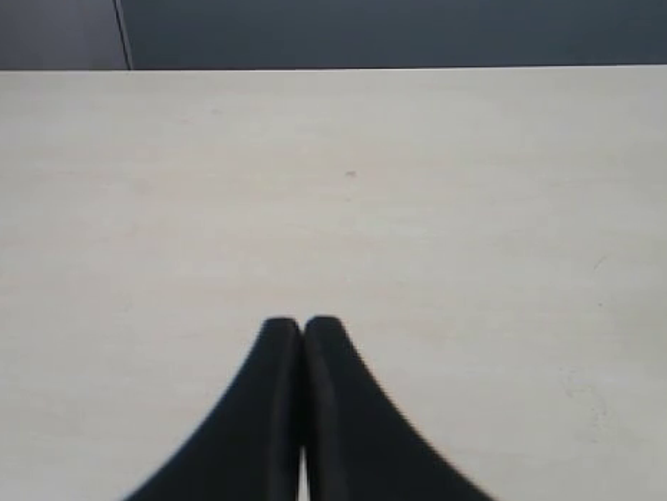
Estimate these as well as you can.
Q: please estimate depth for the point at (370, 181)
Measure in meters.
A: About 0.539 m
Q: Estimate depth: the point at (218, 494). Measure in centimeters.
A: About 7.0 cm
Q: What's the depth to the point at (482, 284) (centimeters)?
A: About 43.9 cm
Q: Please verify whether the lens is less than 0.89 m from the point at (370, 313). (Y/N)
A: Y
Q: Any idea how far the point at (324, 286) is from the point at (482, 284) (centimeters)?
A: About 9.5 cm
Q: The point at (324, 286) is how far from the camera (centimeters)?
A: About 44.0 cm
